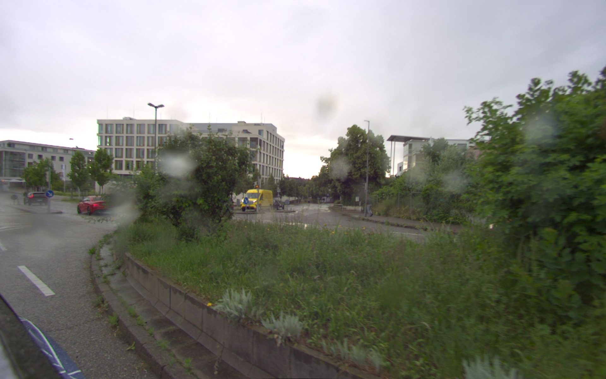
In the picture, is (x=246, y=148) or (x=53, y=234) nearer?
(x=246, y=148)

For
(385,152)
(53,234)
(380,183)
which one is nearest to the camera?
(53,234)

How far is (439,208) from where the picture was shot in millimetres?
17499

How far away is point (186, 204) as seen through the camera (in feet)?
19.6

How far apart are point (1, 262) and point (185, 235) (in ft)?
13.7

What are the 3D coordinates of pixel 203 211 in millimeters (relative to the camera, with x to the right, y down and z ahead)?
(-1781, 414, 5924)

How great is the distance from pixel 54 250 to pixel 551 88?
10943 millimetres

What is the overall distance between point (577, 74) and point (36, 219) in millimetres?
27407

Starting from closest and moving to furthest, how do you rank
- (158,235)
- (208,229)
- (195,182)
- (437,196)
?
(195,182)
(208,229)
(158,235)
(437,196)

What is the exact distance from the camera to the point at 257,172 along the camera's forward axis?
5954 mm

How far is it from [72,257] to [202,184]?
454 centimetres

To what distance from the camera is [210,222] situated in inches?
242

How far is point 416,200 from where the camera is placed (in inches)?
828

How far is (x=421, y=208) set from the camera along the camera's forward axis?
19.6 m

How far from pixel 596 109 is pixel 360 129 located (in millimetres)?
40520

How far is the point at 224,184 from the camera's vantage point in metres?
5.64

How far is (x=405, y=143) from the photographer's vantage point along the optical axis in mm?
73309

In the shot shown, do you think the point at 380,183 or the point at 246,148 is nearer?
the point at 246,148

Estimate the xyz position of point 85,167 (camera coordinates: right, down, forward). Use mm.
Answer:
(-35122, -3393, 51832)

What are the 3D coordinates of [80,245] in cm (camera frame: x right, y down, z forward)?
(-659, 166, 951)

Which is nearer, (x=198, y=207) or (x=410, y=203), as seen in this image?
(x=198, y=207)

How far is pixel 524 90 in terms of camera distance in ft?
9.74

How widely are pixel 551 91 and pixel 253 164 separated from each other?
4.39m
